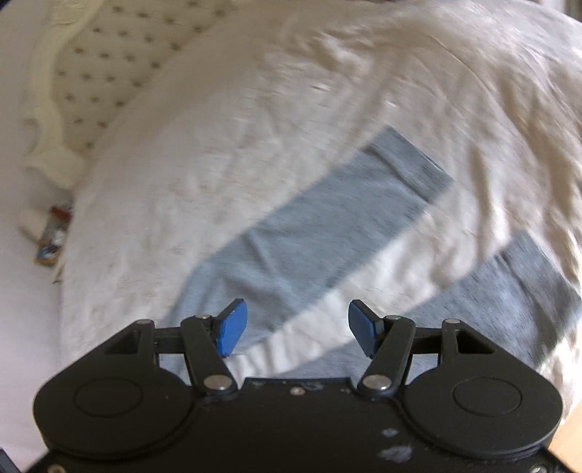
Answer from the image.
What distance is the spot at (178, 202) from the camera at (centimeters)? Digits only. 55.7
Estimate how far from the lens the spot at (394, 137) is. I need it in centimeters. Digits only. 36.1
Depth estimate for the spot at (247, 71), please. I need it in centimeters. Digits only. 67.6
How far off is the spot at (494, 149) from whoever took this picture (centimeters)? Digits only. 27.7
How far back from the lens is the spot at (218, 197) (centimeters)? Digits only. 49.5
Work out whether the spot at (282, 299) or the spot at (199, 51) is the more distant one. spot at (199, 51)
